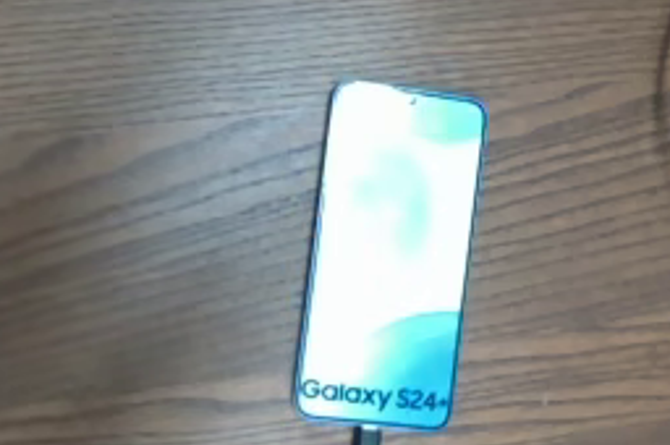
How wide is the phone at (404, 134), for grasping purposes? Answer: Approx. 7.4 centimeters.
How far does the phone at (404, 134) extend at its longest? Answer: Approx. 15.7 centimeters.
